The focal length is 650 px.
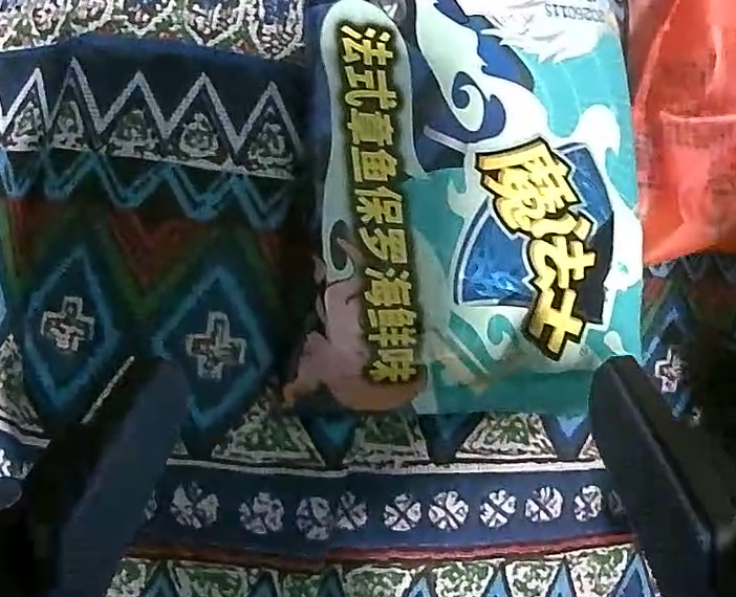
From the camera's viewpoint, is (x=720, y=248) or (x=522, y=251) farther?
(x=720, y=248)

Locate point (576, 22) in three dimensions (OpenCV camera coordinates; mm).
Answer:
(59, -76, 161)

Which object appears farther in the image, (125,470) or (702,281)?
(702,281)

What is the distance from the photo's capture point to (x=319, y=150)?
0.14 m

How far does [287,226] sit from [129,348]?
49mm

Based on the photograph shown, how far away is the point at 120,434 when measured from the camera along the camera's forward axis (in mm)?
89

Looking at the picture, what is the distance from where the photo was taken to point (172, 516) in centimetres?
14.9

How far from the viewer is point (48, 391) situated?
142mm

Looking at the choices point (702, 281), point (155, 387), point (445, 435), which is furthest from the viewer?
point (702, 281)

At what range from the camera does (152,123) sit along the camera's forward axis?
14.7 cm

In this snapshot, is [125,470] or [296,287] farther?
[296,287]

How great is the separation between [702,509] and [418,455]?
10.1 cm

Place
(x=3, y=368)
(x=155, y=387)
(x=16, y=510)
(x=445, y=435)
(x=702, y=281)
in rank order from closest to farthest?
(x=16, y=510) → (x=155, y=387) → (x=3, y=368) → (x=445, y=435) → (x=702, y=281)

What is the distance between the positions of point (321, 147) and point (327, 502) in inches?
3.46

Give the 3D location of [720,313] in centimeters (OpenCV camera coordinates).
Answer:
(11.9, 0.9, 19.5)

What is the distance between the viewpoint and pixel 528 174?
153 mm

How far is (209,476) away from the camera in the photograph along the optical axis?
0.15 metres

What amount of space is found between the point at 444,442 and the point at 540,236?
0.202 ft

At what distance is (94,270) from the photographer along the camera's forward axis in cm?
14.4

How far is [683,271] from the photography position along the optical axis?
193 millimetres

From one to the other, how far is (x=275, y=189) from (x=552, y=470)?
11.1 centimetres

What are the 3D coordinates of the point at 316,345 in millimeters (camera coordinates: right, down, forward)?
(-11, 10, 143)

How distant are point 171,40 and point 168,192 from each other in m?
0.04
